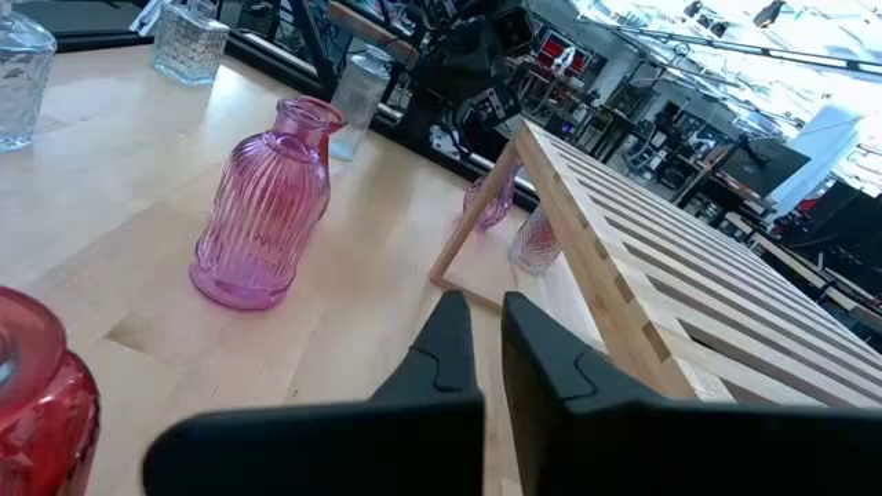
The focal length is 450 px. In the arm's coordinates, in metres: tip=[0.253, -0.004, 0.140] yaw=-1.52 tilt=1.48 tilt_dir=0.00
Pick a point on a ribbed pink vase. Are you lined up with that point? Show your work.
Ribbed pink vase: at (273, 190)
Spot straight below the gripper: below the picture
Gap right in the picture ≈ -0.083 m
Gap up in the picture ≈ 0.154 m
Picture right, in the arm's axes = (cos(yaw), sin(yaw)) = (cos(-1.52), sin(-1.52)) = (0.051, -0.999)
Picture up, in the arm's axes = (-sin(yaw), cos(yaw)) = (0.999, 0.051)
Move = gap right × picture right + gap up × picture up = -0.083 × (0.051, -0.999) + 0.154 × (0.999, 0.051) = (0.150, 0.091) m
New position = tip + move = (0.253, -0.004) + (0.150, 0.091) = (0.403, 0.087) m
Distance to move = √(0.150² + 0.091²) = 0.175 m
Lined up (within 0.02 m)? 0.175 ≥ 0.02, so no
